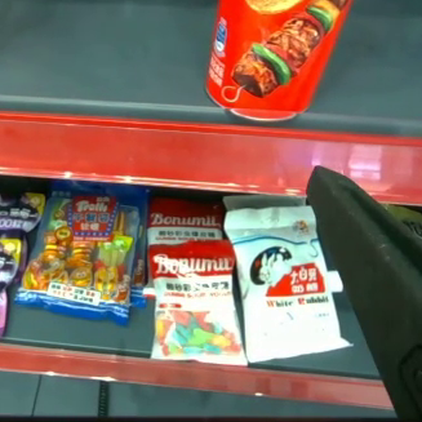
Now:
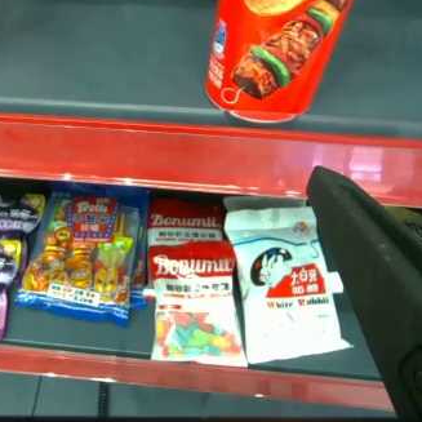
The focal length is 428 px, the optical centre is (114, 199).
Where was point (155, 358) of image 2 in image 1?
[155, 356]
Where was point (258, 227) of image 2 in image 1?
[258, 226]
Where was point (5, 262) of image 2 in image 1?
[5, 261]
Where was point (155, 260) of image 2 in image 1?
[155, 259]
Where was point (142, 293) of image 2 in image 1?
[142, 292]
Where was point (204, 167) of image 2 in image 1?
[205, 165]
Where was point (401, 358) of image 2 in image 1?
on the gripper
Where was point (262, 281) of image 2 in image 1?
[262, 280]
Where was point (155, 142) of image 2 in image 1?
[156, 140]
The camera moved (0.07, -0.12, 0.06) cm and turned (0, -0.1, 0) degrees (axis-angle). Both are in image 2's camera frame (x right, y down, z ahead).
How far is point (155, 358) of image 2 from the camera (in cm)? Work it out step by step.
Same point in image 1: (155, 356)
Lens distortion: small
Corrected for the turn = (155, 356) rotated by (0, 0.1, 0) degrees = (156, 356)
Disparity in y = 356 - 358 = -2 px, too small to triangulate
Depth ≈ 56.1 cm
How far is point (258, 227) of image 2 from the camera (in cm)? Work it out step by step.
Same point in image 1: (258, 226)
Lens distortion: small
Corrected for the turn = (258, 226) rotated by (0, 0.1, 0) degrees = (259, 226)
Disparity in x = 259 - 258 = 1 px, too small to triangulate
Depth ≈ 60.7 cm
